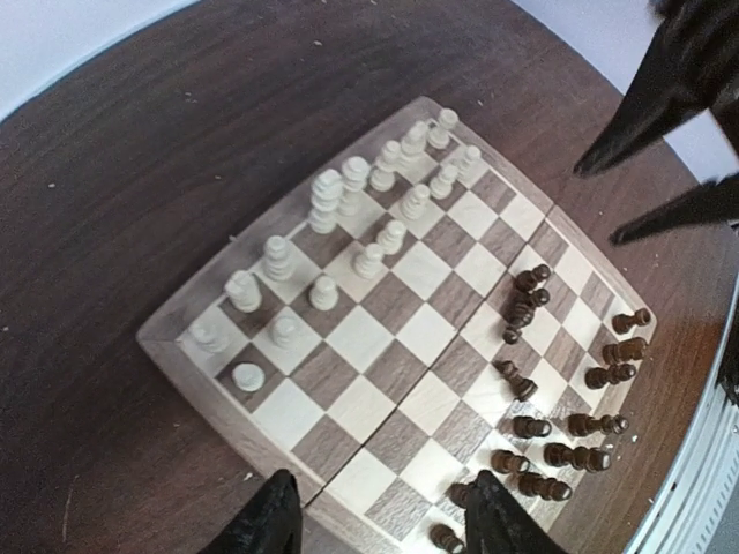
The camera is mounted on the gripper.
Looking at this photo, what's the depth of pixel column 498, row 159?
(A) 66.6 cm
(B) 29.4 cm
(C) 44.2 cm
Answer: B
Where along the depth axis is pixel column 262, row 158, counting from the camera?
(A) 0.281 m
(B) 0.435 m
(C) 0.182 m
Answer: A
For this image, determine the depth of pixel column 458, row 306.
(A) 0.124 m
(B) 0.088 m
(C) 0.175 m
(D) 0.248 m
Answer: D
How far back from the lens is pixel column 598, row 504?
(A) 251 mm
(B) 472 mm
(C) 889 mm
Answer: A
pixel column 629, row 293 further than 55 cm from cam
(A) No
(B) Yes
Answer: A
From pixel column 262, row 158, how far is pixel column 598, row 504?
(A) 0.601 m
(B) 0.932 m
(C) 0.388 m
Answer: C
